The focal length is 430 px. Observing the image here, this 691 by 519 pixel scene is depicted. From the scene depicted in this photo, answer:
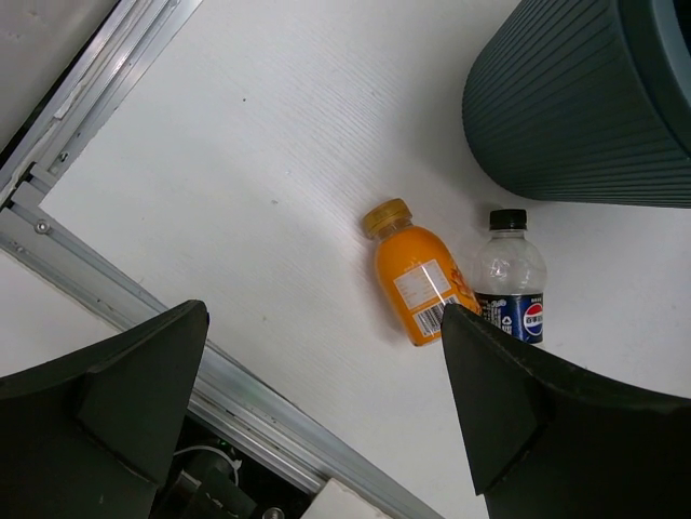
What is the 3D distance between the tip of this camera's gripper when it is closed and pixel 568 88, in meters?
0.169

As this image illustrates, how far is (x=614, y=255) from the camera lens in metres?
0.402

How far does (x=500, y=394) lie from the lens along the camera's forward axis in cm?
9.5

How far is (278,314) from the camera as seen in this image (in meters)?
0.384

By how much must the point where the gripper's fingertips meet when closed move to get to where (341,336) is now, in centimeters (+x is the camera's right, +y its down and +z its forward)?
(0.9, 5.0, 24.0)

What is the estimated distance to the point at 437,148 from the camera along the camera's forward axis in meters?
0.380

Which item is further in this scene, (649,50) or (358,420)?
(358,420)

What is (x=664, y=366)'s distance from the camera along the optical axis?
16.36 inches

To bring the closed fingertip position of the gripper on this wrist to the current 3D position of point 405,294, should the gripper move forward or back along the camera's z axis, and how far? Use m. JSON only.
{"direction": "forward", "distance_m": 0.181}

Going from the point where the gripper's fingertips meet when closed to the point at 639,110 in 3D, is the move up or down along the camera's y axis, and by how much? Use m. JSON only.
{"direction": "up", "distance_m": 0.077}

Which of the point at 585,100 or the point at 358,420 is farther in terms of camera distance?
the point at 358,420

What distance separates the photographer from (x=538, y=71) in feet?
0.760

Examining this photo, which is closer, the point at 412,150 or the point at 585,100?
the point at 585,100

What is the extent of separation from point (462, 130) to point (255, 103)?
18.5 cm

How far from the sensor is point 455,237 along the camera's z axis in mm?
389

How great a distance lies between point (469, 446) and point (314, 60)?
1.118 feet

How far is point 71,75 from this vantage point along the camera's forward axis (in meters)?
0.366

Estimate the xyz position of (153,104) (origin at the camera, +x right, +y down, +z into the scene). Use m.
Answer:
(-0.157, -0.136, 0.361)

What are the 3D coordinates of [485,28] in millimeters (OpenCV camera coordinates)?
(132, -209, 373)

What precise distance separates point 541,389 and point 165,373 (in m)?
0.094

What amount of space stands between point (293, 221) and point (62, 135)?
8.55 inches

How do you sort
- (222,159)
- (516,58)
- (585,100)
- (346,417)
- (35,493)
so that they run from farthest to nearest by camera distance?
(346,417) > (222,159) > (516,58) > (585,100) > (35,493)

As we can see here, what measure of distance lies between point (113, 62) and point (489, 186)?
13.75 inches

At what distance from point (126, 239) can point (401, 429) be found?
305 mm

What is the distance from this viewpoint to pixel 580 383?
3.07 inches

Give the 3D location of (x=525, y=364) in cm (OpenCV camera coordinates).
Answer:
(4.0, 2.1, 8.9)

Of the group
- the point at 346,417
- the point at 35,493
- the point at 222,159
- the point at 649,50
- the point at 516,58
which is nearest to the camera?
the point at 35,493
